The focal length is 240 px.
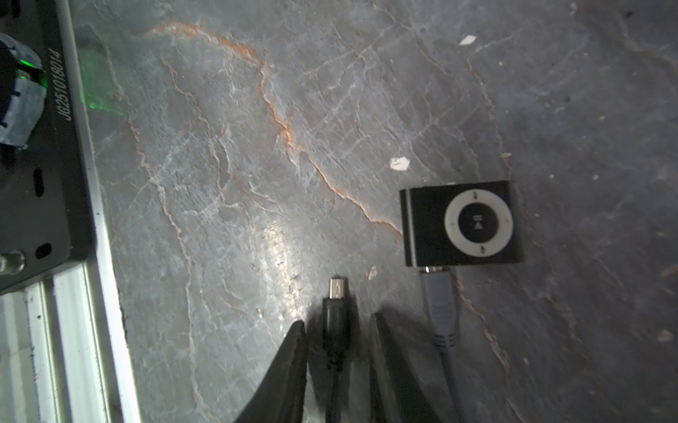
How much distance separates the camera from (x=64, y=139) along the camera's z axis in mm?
130

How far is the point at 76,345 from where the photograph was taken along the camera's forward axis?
0.402 ft

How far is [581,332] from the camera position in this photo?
8.8 centimetres

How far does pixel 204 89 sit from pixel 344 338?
13.4 cm

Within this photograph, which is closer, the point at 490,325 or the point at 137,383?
the point at 490,325

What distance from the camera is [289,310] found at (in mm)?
105

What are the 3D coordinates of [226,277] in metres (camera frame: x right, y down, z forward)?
(-0.051, 0.032, 0.112)

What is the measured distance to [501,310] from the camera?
93mm

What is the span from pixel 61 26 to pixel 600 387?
0.321 m

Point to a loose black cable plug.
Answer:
[335, 303]

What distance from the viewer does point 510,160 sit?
3.89 inches

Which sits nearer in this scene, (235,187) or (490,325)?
(490,325)

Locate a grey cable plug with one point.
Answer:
(442, 303)

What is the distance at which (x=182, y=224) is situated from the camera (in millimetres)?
119

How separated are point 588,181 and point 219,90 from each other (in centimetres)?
17.1

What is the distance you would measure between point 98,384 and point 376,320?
0.143 metres

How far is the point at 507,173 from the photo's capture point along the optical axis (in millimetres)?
98

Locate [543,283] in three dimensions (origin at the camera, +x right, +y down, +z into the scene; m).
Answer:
(0.082, 0.029, 0.092)
